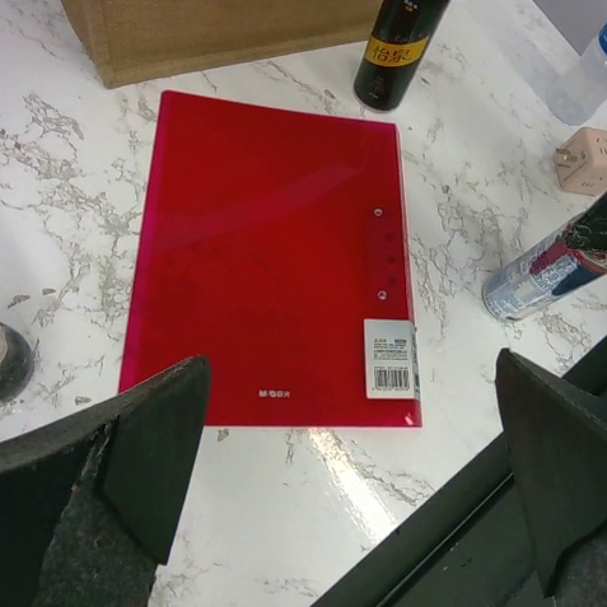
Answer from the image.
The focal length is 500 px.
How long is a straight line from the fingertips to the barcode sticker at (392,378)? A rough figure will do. Approximately 28 cm.
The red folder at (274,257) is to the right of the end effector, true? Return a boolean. false
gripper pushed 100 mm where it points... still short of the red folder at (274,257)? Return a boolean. true
